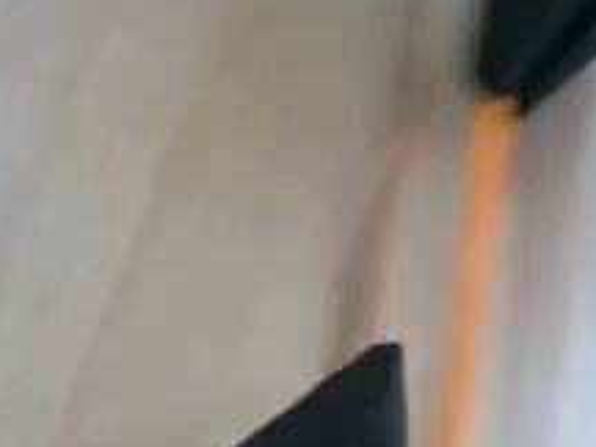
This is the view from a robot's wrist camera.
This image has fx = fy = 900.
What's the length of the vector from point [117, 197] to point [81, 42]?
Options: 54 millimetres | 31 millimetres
31 millimetres
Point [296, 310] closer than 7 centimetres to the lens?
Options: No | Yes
No
